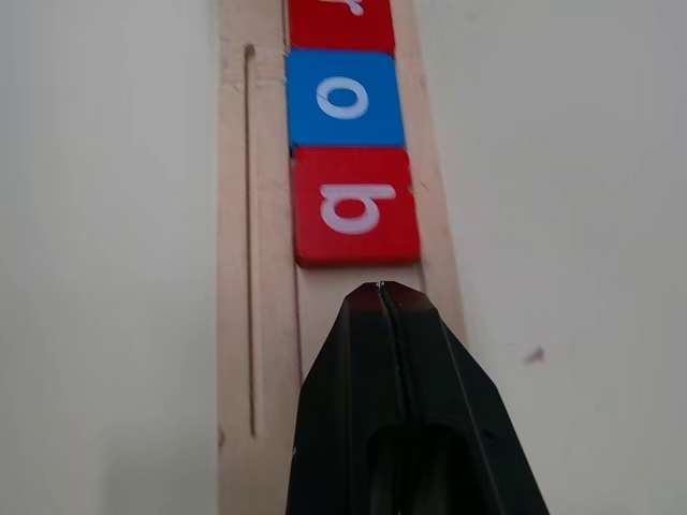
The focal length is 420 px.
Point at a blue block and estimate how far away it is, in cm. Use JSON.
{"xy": [341, 93], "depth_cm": 11.7}
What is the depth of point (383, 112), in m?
0.117
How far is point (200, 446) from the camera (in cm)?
9.7
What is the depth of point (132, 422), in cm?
9.6
